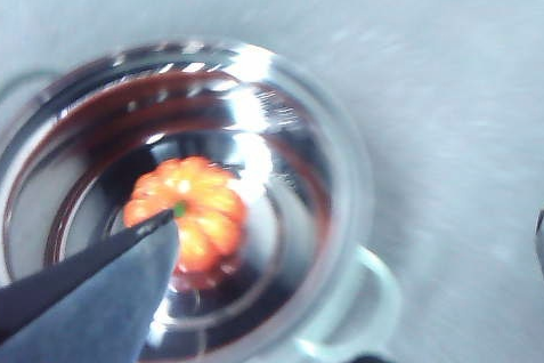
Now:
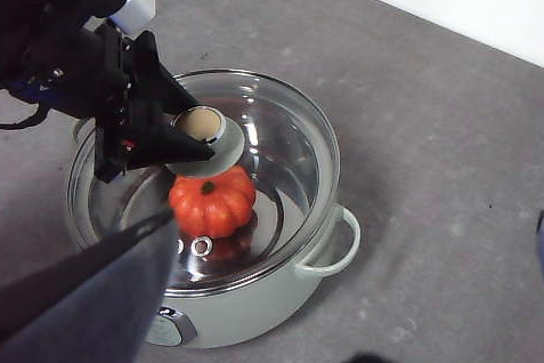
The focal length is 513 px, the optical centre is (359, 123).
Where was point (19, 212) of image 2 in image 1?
out of view
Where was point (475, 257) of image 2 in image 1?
[527, 295]
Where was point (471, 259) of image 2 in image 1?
[522, 298]
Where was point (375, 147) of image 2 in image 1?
[406, 133]
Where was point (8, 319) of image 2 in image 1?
on the gripper
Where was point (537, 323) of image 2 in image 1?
out of view
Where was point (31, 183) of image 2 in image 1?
out of view
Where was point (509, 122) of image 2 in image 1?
out of view
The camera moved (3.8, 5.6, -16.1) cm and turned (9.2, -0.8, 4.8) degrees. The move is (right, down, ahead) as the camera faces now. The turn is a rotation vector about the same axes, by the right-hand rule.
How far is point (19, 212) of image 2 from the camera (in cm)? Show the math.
In image 1: out of view, so can't triangulate
Estimated depth ≈ 56.8 cm
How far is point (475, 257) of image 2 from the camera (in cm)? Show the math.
In image 1: (527, 295)
Lens distortion: small
Without the rotation = (527, 295) rotated by (-9.2, 0.8, -4.8) degrees = (565, 377)
Shift in y = 377 − 257 = 120 px
Pixels from centre = 377 − 123 = 254 px
Depth = (focal length × move down − pixels from centre × move ahead) / shift = (513 × 5.6 − 254 × (-16.1)) / 120 = (2872.8 − (-4089.4)) / 120 = 6962.2 / 120 = 58.0 cm
